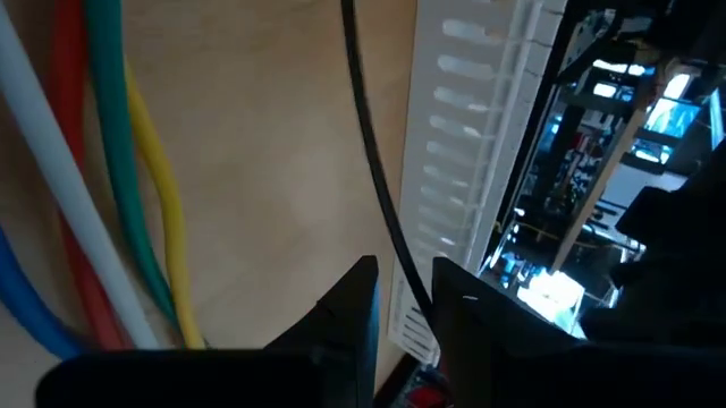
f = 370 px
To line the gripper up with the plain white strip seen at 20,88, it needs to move 0.066 m left.
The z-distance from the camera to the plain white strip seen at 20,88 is 0.059 m.
